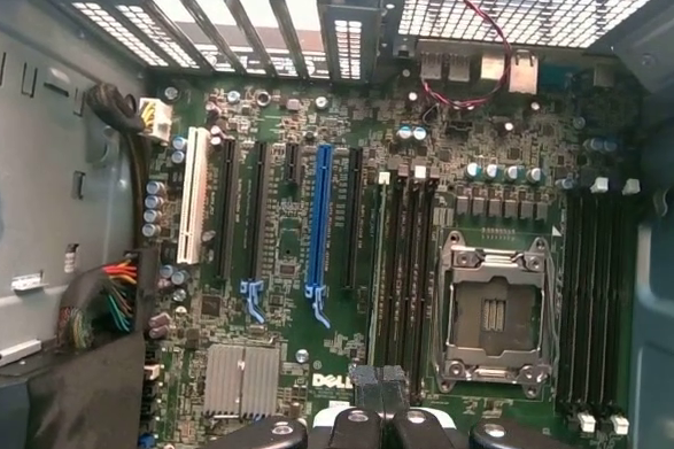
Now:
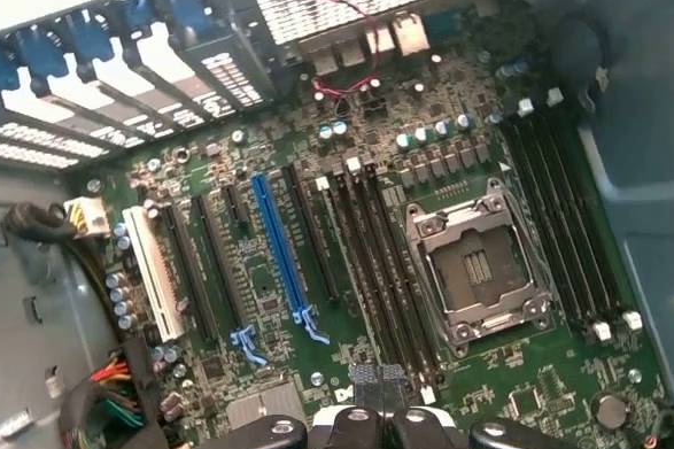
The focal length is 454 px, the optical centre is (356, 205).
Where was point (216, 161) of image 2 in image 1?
[292, 116]
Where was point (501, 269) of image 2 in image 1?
[514, 326]
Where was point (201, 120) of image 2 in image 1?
[294, 73]
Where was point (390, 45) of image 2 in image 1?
[499, 76]
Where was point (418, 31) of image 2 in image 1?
[531, 74]
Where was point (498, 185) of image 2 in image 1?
[543, 247]
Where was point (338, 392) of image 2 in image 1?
[316, 376]
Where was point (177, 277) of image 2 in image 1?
[212, 208]
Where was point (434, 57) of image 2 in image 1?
[534, 105]
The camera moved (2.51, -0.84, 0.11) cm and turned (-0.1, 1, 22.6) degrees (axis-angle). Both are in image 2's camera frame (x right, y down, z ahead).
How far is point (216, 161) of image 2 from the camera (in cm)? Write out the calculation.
Same point in image 1: (292, 116)
Lens distortion: small
Without the rotation = (292, 116) rotated by (0.1, -1, -22.6) degrees = (254, 148)
Disparity in x = 254 - 216 = 38 px
Pixels from centre = 254 - 356 = -102 px
Depth = (focal length × move right - pixels from centre × move ahead) / disparity = (454 × 2.51 - (-102) × 0.11) / 38 = (1139.54 - (-11.22)) / 38 = 1150.76 / 38 = 30.3 cm
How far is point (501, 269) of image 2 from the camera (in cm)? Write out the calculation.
Same point in image 1: (514, 326)
Lens distortion: small
Without the rotation = (514, 326) rotated by (0.1, -1, -22.6) degrees = (539, 256)
Disparity in x = 539 - 501 = 38 px
Pixels from centre = 539 - 356 = 183 px
Depth = (focal length × move right - pixels from centre × move ahead) / disparity = (454 × 2.51 - 183 × 0.11) / 38 = (1139.54 - 20.13) / 38 = 1119.41 / 38 = 29.5 cm
